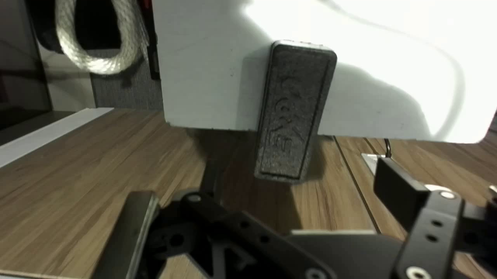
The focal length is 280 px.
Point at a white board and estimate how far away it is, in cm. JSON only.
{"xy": [413, 91], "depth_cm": 24.8}
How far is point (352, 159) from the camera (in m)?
0.864
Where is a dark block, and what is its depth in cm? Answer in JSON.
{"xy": [303, 61], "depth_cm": 23.6}
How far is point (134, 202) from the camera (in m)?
0.105
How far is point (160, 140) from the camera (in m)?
0.965
